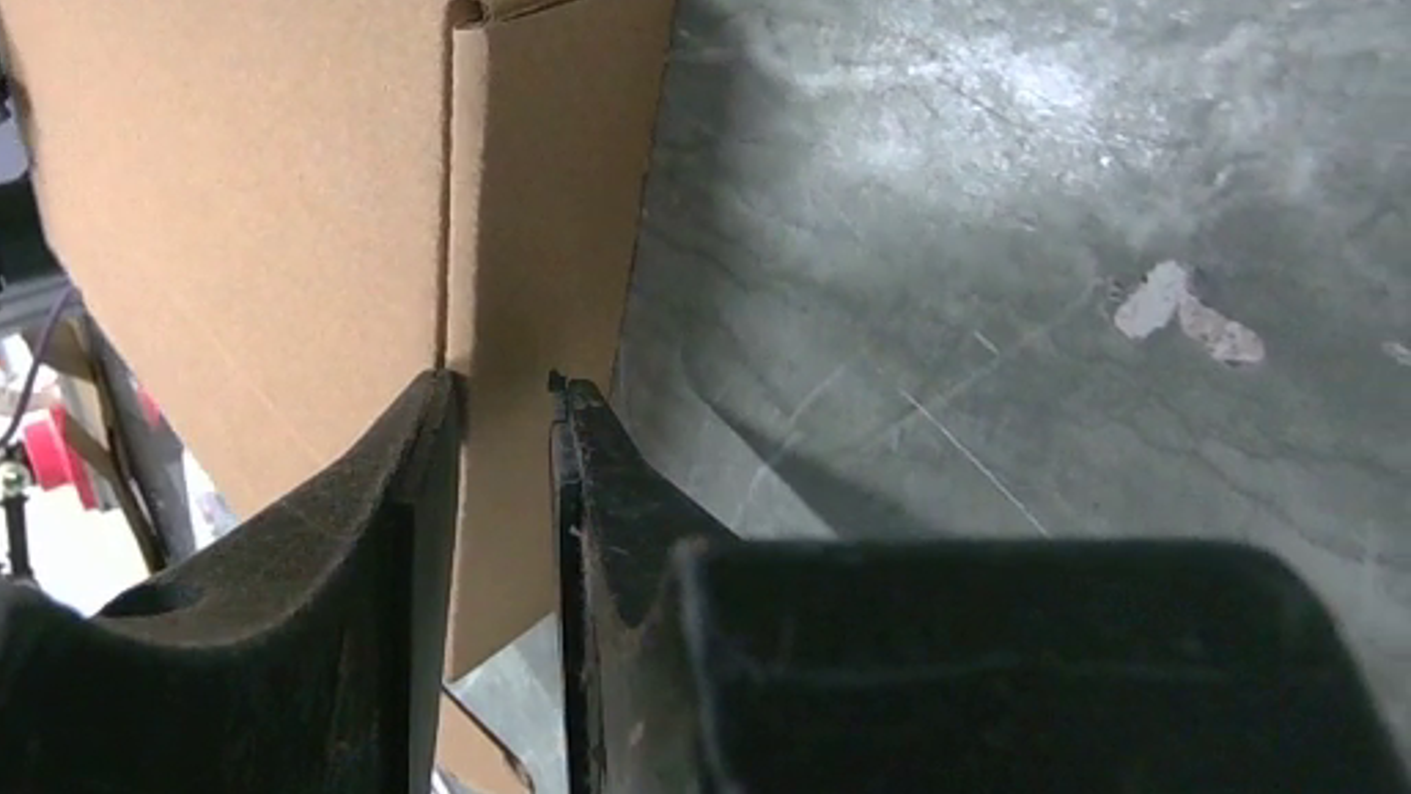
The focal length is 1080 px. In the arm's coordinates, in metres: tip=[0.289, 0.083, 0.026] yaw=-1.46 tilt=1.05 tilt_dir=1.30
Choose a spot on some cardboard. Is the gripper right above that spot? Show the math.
Cardboard: pixel (333, 64)
Where the gripper would land: (530, 386)
Gap right in the image ≈ -0.026 m
Gap up in the image ≈ 0.041 m
Image right, in the arm's axes = (cos(yaw), sin(yaw)) = (cos(-1.46), sin(-1.46)) = (0.111, -0.994)
Image up, in the arm's axes = (-sin(yaw), cos(yaw)) = (0.994, 0.111)
Move = gap right × image right + gap up × image up = -0.026 × (0.111, -0.994) + 0.041 × (0.994, 0.111) = (0.038, 0.030) m
New position = tip + move = (0.289, 0.083) + (0.038, 0.030) = (0.327, 0.113) m
Distance to move = √(0.038² + 0.030²) = 0.048 m
Lined up (within 0.02 m)? 0.048 ≥ 0.02, so no
